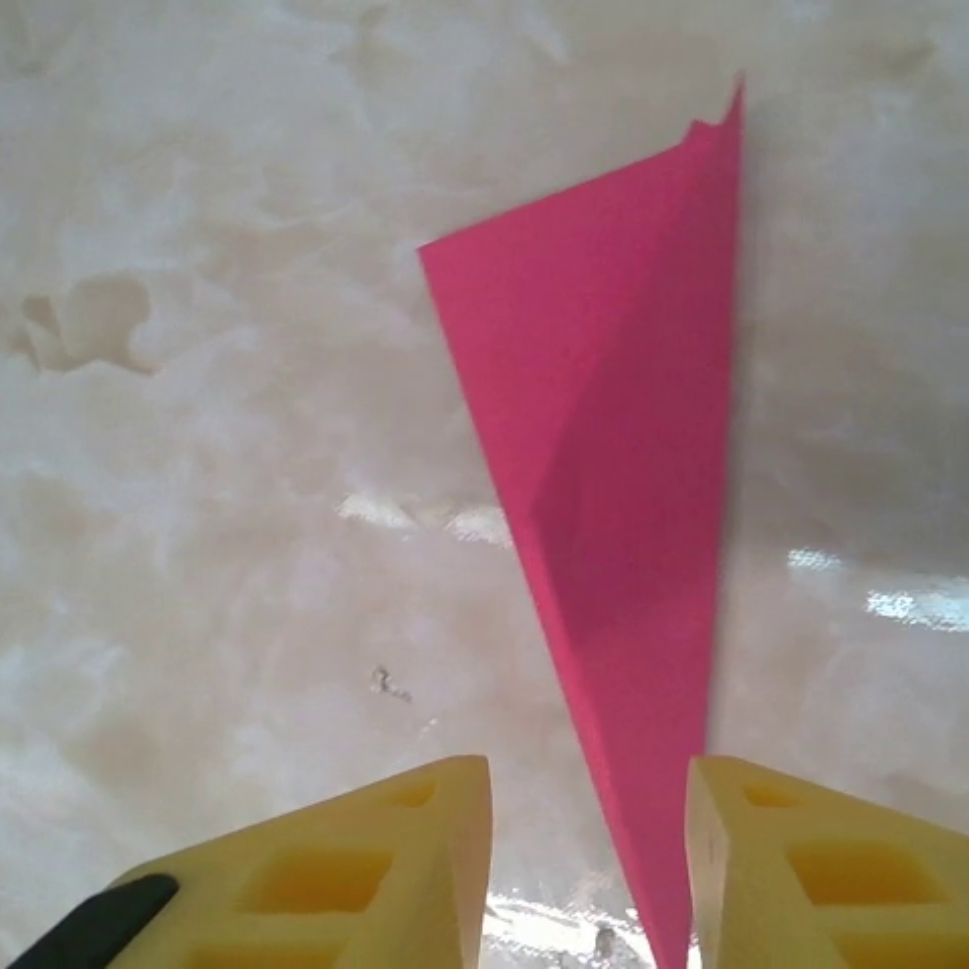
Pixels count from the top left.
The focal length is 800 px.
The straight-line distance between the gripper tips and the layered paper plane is 130 mm.
